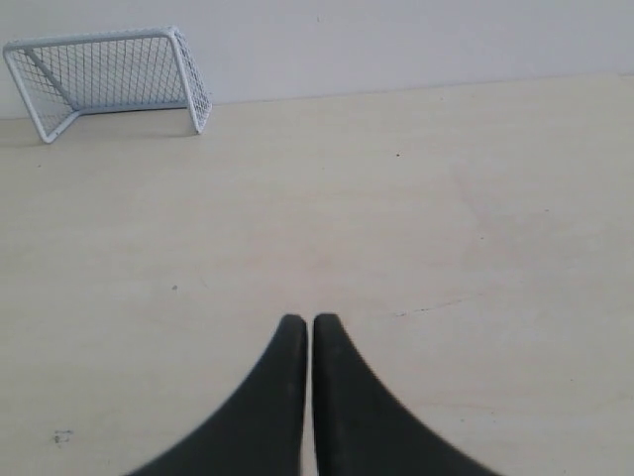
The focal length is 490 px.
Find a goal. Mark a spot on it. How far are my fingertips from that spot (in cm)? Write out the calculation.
Where the fingertips would meet: at (312, 347), depth: about 12.0 cm
Goal: at (69, 78), depth: about 63.8 cm
Ahead = object depth - fingertip depth = 63.8 - 12.0 = 51.8 cm
Right of the fingertips: about -31.7 cm
Down from the fingertips: about -21.2 cm
Straight-line distance = sqrt(ahead^2 + right^2 + down^2) = sqrt(51.8^2 + (-31.7)^2 + (-21.2)^2) = 64.3 cm
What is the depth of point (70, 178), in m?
0.543
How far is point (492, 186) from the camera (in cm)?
45.8
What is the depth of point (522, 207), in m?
0.428
